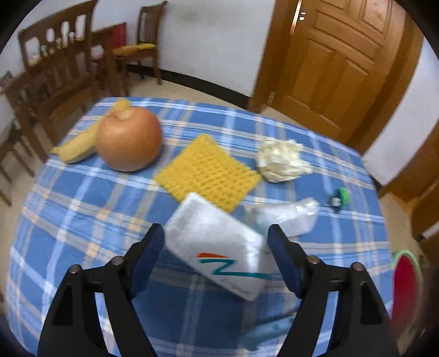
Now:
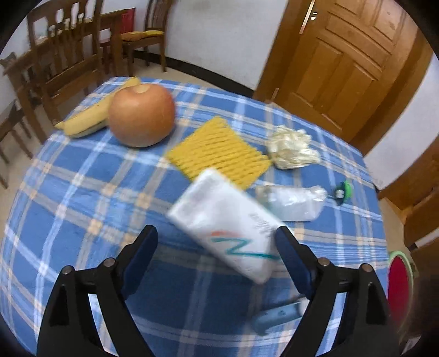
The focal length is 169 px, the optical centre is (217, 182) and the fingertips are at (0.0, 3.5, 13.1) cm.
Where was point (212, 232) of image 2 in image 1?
[199, 254]
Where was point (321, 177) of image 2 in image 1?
[315, 187]
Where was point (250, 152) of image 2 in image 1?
[238, 169]
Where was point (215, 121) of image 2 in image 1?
[202, 139]
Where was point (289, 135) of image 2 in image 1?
[278, 147]
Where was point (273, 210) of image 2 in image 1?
[260, 230]
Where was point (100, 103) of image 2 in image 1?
[90, 128]
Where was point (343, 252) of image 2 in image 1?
[342, 261]
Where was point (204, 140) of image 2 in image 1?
[192, 159]
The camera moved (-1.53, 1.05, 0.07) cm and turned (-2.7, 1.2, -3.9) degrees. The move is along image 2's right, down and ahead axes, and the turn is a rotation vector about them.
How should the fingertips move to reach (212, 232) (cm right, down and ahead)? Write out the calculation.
Match in image 1: (199, 254)
Lens distortion: small
With the camera's turn undone = (199, 254) rotated by (2.7, -1.2, 3.9) degrees = (191, 243)
Shift in x = 191 - 212 = -21 px
Pixels from centre = 191 - 217 = -26 px
Depth = (focal length × move right - pixels from centre × move ahead) / shift = (169 × (-1.53) - (-26) × 0.07) / (-21) = (-258.57 - (-1.82)) / (-21) = -256.75 / (-21) = 12.2 cm
Right of the camera ≈ -0.4 cm
Down from the camera ≈ 3.8 cm
From the fingertips = (right, down, depth) - fingertips = (-0.4, 3.8, 12.2) - (0.0, 3.5, 13.1) = (-0.4, 0.3, -0.9) cm
Would the fingertips close on that exact spot? yes
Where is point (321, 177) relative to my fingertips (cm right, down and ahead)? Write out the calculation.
Match in image 1: (315, 187)
Lens distortion: too large to triangulate
Depth ≈ 19.8 cm
Right of the camera ≈ 14.2 cm
Down from the camera ≈ -0.6 cm
From the fingertips = (right, down, depth) - fingertips = (14.2, -0.6, 19.8) - (0.0, 3.5, 13.1) = (14.2, -4.1, 6.7) cm
Would the fingertips close on that exact spot? no
